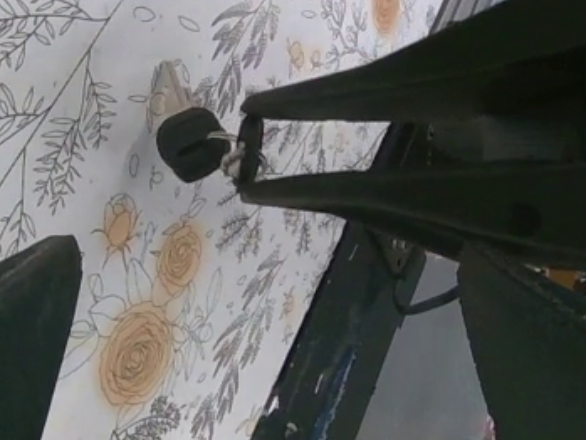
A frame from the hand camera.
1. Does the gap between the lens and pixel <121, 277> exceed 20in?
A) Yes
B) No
B
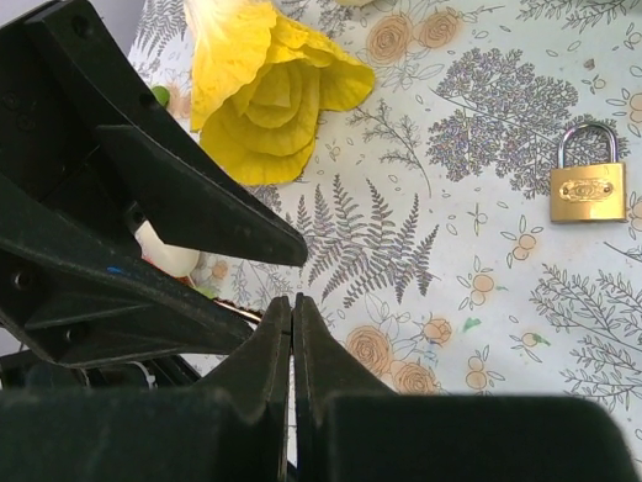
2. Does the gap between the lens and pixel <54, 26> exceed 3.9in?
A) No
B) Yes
B
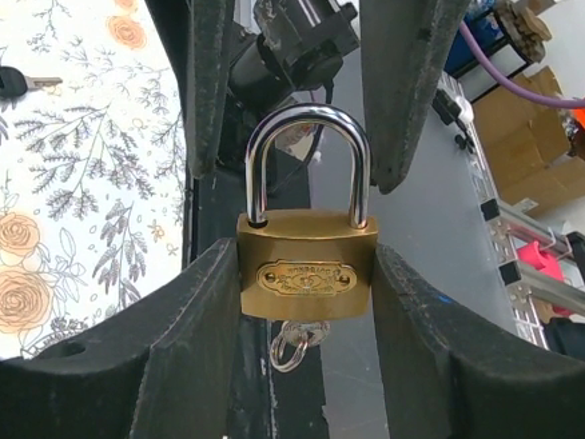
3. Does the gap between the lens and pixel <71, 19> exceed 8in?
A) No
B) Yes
B
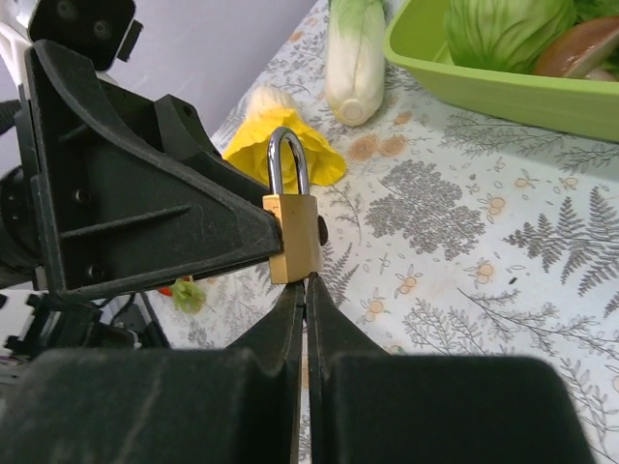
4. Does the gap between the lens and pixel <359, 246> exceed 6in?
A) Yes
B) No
A
